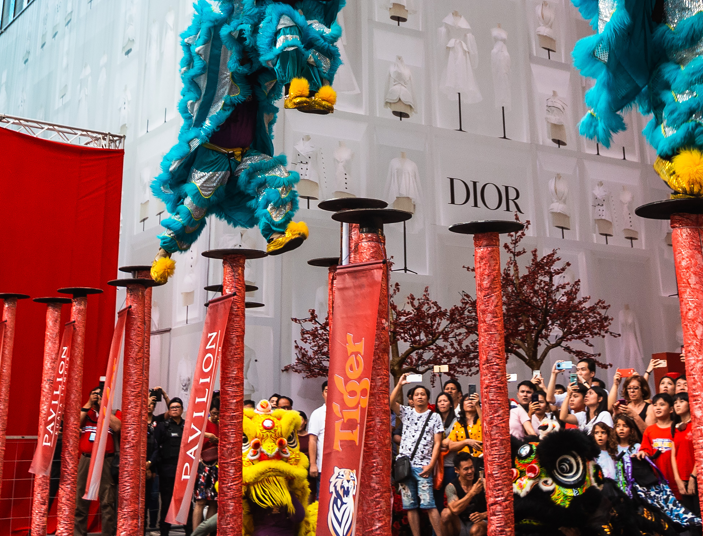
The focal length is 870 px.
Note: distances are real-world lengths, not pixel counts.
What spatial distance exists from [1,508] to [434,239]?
21.7ft

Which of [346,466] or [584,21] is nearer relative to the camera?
[346,466]

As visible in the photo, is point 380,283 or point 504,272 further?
point 504,272

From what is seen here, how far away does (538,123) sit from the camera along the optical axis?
1380 cm

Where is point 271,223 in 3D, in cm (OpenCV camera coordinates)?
(-45, -24, 478)

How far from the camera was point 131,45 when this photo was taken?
13352 millimetres

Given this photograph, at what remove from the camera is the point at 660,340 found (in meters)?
14.3

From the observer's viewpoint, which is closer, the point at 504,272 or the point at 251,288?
the point at 251,288

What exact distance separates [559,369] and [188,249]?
4.29 m

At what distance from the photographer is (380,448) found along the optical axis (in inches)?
141

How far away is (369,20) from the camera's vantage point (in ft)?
40.8

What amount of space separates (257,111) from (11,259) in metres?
5.51

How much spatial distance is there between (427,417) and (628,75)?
5183 mm

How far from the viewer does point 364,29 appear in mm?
12360

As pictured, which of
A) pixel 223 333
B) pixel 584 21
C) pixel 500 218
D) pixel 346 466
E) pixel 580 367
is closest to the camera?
pixel 346 466

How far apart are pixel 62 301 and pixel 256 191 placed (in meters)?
2.51

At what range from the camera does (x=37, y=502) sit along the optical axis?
22.0 ft

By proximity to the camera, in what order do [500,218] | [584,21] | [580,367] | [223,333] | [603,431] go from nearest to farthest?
[223,333] < [603,431] < [580,367] < [500,218] < [584,21]

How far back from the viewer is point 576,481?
233 inches

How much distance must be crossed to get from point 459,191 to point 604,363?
348 cm

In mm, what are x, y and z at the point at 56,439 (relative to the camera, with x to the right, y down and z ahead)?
(-2232, 1298, 6497)

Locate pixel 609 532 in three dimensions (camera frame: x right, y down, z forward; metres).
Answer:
(1.71, 1.76, 5.99)

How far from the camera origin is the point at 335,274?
3.78 metres
